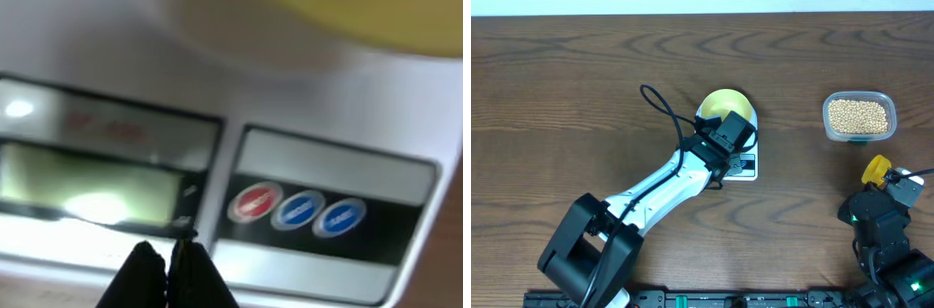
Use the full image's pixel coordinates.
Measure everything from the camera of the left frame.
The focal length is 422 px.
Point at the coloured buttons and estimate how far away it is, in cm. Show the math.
Position in the image: (296, 209)
Opposite edges: (280, 228), (316, 192)
Span in pixels = √((316 - 280)² + (228 - 192)²) = 51 px
True span ≈ 1.6 cm
Distance = focal length × true span / span in pixels = 422 × 1.6 / 51 = 13.2 cm
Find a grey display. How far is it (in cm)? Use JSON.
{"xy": [92, 184], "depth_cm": 12.2}
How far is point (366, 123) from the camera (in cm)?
12.5
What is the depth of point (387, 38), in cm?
6.1
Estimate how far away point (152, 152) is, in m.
0.12
